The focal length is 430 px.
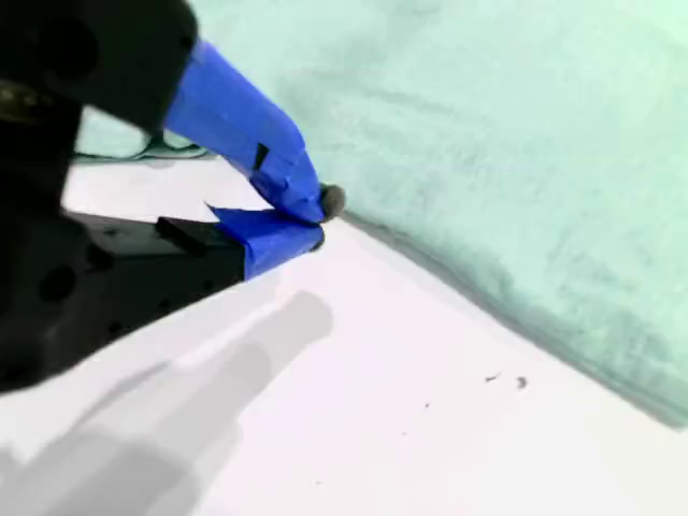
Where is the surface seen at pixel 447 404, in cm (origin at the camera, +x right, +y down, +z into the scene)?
(1.8, 2.5, 7.6)

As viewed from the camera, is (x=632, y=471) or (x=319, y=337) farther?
(x=319, y=337)

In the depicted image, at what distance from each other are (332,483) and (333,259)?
0.049 m

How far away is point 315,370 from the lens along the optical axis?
0.087 m

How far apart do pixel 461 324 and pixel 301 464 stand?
0.041m

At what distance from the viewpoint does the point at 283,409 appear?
84mm

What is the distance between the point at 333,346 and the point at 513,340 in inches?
1.41

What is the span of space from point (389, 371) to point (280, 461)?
0.086ft

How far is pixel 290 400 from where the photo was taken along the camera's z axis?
3.33 inches

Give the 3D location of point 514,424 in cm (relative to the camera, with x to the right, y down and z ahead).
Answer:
(2.8, 2.7, 7.1)

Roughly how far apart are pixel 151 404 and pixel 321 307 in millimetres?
43

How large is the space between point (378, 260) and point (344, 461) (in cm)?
4.4

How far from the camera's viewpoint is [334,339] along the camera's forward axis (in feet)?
0.296

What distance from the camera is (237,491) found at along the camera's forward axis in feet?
0.251

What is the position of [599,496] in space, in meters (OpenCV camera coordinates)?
(0.038, 0.035, 0.063)

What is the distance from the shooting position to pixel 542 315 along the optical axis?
0.082m

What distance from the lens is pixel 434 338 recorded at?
85 millimetres

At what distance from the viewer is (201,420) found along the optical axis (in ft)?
0.286

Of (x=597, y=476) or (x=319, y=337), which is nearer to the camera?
(x=597, y=476)

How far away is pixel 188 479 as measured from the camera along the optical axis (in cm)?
8.0
